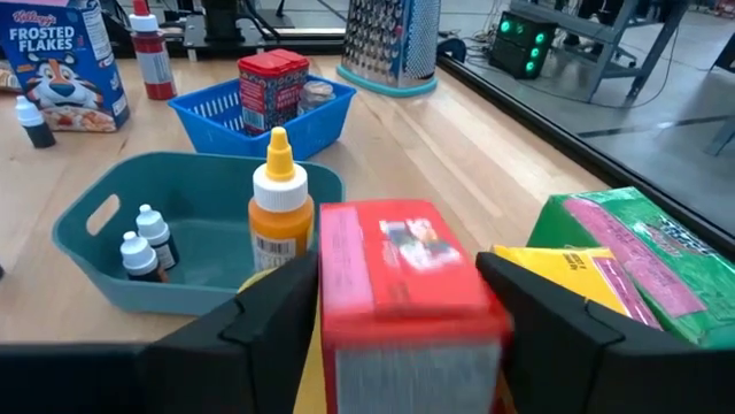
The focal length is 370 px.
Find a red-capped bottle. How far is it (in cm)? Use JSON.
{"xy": [149, 41], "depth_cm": 42.9}
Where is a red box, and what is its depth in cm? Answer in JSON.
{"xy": [417, 320], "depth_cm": 8.5}
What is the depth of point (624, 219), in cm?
13.5
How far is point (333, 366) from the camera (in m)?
0.082
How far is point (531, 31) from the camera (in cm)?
324.2
